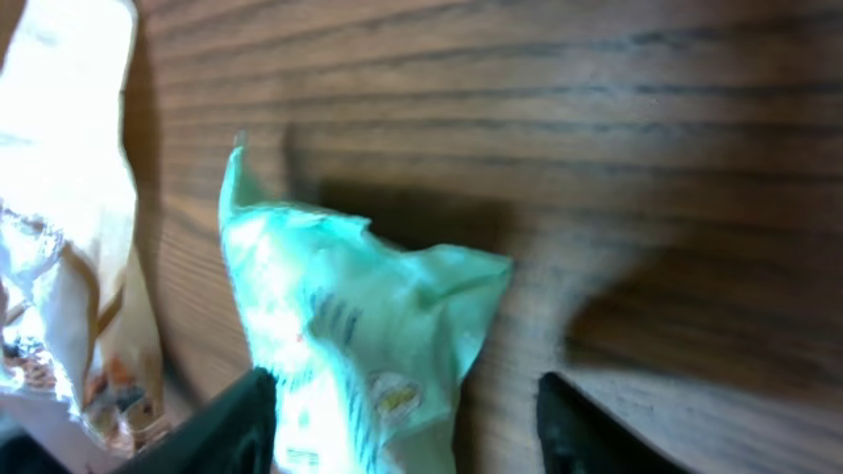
1. From this vantage point, how far off is the green packet at (x=366, y=315)?
~3.6 in
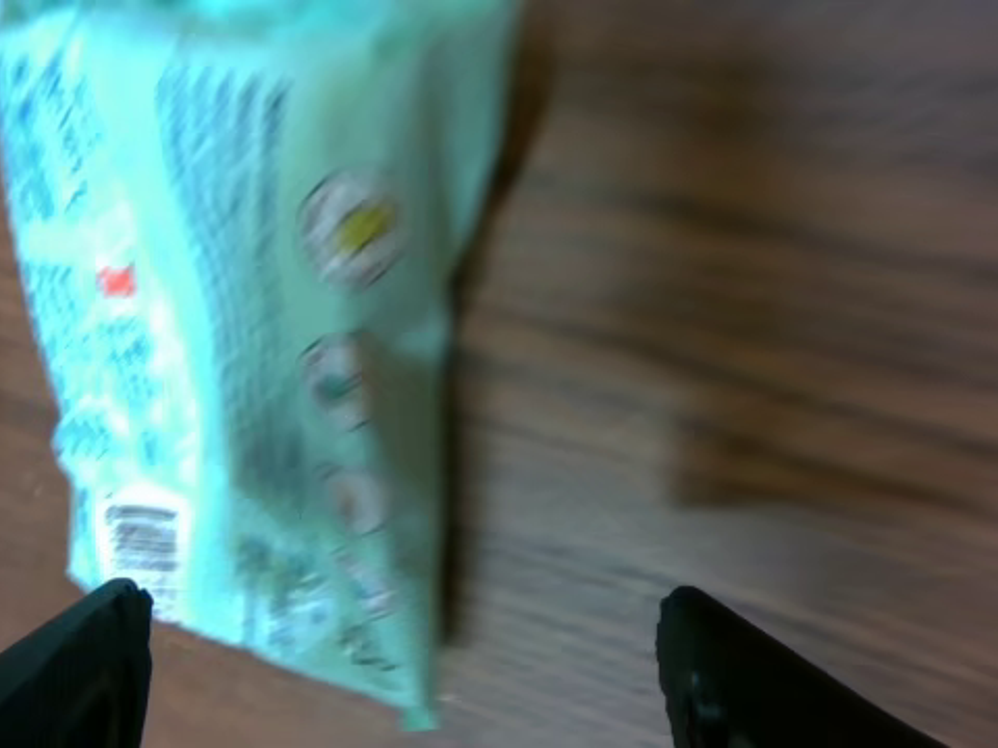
2. From this vantage point, how far off is the green packet at (x=296, y=86)?
~3.3 in
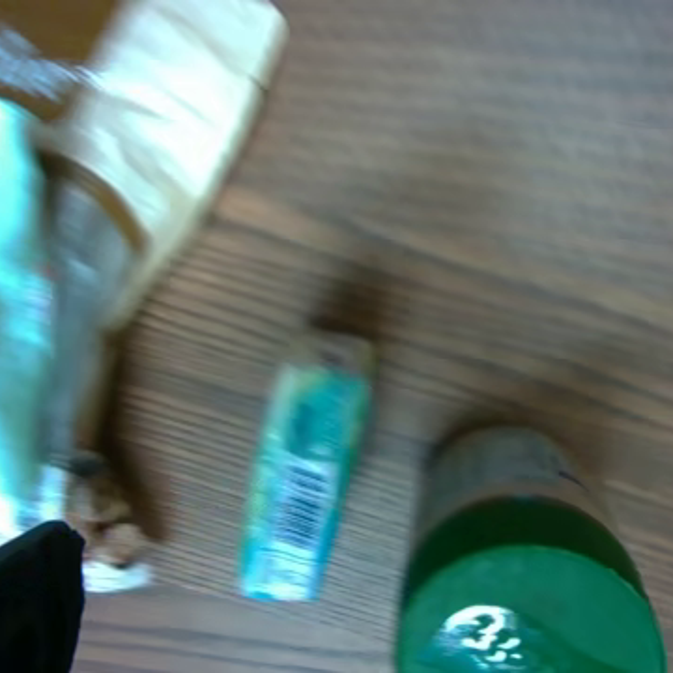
3. From this vantage point, how far off is the green lid at (x=524, y=608)?
~5.6 in
